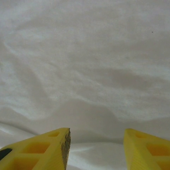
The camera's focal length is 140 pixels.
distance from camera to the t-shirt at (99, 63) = 12.8 cm
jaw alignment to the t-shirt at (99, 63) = 0.2 cm to the right and 3.2 cm up
